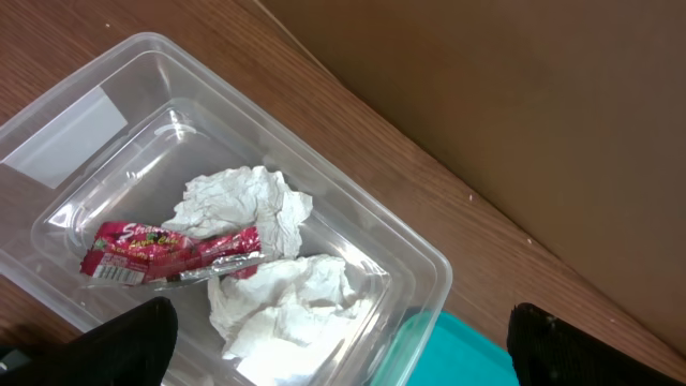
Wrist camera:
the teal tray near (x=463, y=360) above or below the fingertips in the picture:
below
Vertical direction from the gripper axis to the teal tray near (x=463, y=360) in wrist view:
down
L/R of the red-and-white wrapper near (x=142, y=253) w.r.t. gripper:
left
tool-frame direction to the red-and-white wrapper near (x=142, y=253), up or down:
down
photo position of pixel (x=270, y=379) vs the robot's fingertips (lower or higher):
lower
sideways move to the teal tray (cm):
12.8 to the right
